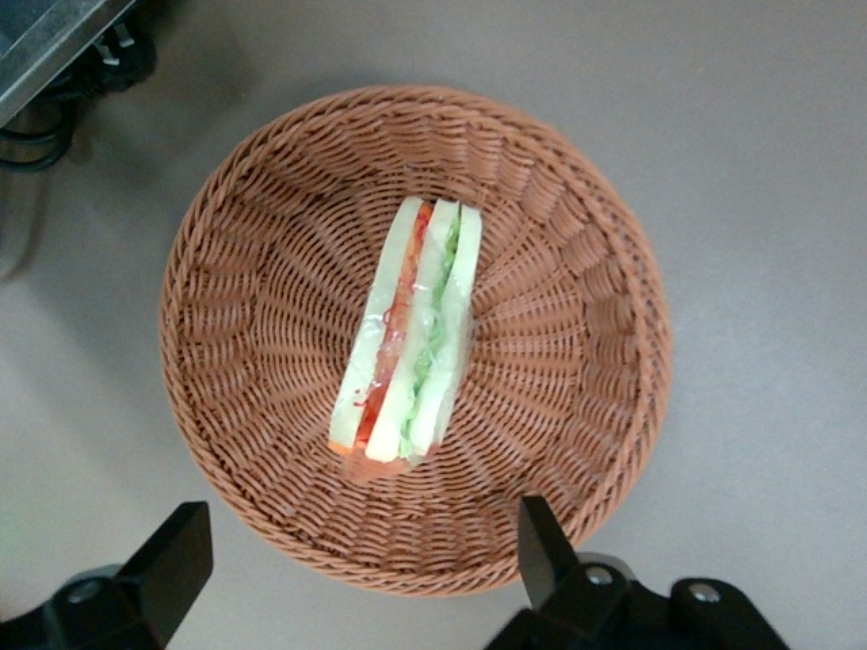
How wide should I open the fingers to get around the basket at pixel (569, 339)?
Close to 29.1 centimeters.
Which is closer to the camera if you compare the sandwich at pixel (407, 333) and the basket at pixel (569, 339)?
The sandwich is closer.
